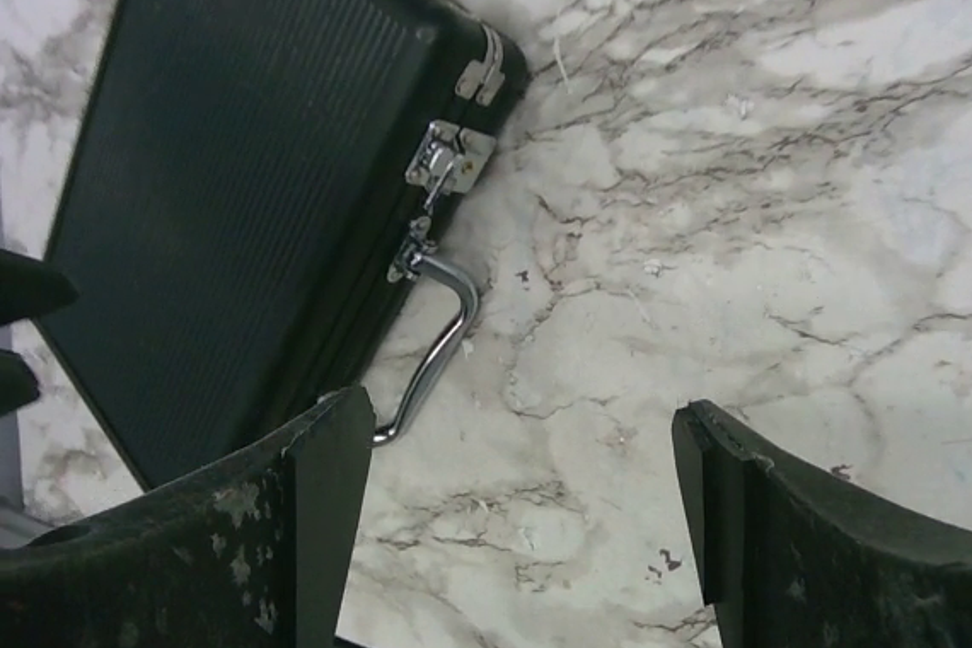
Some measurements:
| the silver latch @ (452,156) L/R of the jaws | Left. |
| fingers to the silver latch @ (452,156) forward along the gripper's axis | 0.146 metres. |
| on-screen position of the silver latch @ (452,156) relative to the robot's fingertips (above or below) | Above. |
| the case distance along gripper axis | 0.166 metres. |
